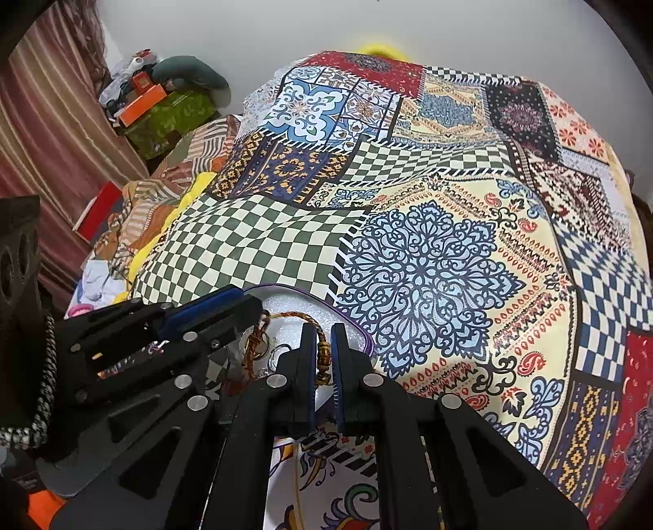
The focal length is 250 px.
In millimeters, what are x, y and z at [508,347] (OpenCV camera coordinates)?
(105, 43, 106)

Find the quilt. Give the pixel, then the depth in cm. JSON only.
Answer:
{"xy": [423, 264], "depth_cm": 16.2}

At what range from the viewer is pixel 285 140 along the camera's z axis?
33.9 cm

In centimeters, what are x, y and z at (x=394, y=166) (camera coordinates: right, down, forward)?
(9.3, -12.6, 28.0)

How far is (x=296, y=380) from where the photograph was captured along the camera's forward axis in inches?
3.19

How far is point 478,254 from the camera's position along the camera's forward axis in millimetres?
150

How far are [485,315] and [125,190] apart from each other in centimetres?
105.8

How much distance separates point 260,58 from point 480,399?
1524 millimetres

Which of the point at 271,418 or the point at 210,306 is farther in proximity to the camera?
the point at 210,306

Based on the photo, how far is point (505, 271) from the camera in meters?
0.14

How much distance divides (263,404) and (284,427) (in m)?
0.01

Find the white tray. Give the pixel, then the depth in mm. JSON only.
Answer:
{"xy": [286, 299], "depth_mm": 170}

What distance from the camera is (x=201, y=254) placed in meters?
0.23

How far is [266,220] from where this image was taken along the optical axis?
250mm

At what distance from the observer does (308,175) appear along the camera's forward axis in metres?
0.29

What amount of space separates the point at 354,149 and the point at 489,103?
346 mm

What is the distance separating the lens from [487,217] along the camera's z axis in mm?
162

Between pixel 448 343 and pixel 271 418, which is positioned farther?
pixel 448 343

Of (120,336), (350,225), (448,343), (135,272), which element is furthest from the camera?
(135,272)
